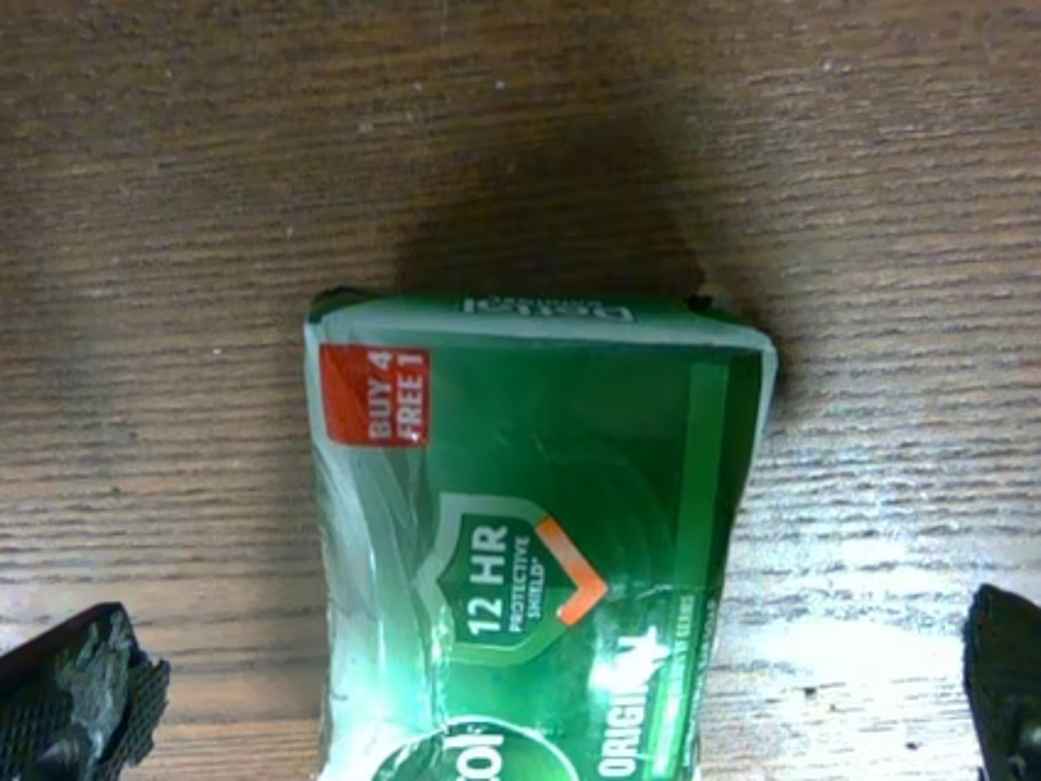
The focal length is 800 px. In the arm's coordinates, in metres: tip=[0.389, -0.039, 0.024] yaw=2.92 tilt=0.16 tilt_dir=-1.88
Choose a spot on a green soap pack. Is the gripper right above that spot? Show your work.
Green soap pack: pixel (538, 423)
Going straight down, the gripper lands at: (516, 648)
Gap right in the picture ~ 0.002 m
Gap up in the picture ~ 0.028 m
Picture right, in the arm's axes = (cos(yaw), sin(yaw)) = (cos(2.92), sin(2.92)) = (-0.976, 0.220)
Picture up, in the arm's axes = (-sin(yaw), cos(yaw)) = (-0.220, -0.976)
Move = gap right * picture right + gap up * picture up = 0.002 * (-0.976, 0.220) + 0.028 * (-0.220, -0.976) = (-0.008, -0.027) m
New position = tip + move = (0.389, -0.039) + (-0.008, -0.027) = (0.381, -0.066) m
Length of the move = sqrt((-0.008)**2 + (-0.027)**2) = 0.028 m
Lined up (within 0.02 m)? 0.028 >= 0.02, so no
